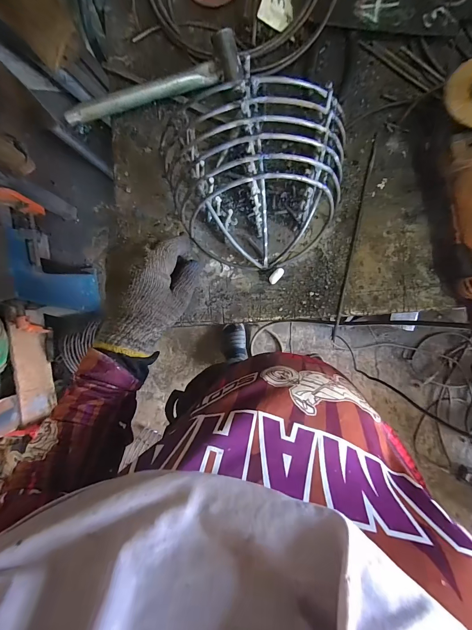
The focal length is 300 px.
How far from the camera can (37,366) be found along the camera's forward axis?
1.164 meters

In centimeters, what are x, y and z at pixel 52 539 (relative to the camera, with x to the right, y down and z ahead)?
(-9.4, 11.4, 15.2)

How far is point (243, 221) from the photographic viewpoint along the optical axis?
16.51 inches

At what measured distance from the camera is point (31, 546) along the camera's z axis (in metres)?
0.148

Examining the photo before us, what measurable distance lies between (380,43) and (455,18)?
95mm

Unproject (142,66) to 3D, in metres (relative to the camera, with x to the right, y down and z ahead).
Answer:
(-0.135, -0.358, 0.430)

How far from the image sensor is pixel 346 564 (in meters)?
0.133

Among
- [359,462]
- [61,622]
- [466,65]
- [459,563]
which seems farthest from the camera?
[466,65]

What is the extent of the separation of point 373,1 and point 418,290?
1.266ft

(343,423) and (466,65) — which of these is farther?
(466,65)

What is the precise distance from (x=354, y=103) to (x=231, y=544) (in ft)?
1.702

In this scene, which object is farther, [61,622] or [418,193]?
[418,193]

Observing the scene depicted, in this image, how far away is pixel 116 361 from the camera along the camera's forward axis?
33.9 cm

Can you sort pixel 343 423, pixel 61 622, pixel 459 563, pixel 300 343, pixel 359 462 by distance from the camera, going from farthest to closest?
pixel 300 343
pixel 343 423
pixel 359 462
pixel 459 563
pixel 61 622

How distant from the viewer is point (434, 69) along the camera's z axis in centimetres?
40.5

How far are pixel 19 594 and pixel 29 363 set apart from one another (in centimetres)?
122.2

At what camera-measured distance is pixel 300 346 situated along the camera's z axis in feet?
4.211

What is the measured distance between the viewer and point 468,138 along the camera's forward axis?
1.099 ft

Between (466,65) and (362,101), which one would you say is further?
(362,101)

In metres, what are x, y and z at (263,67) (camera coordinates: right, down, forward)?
(0.037, -0.339, 0.408)

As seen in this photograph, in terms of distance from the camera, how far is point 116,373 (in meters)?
0.336

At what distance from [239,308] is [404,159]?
12.12 inches

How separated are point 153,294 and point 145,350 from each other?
6.8 centimetres
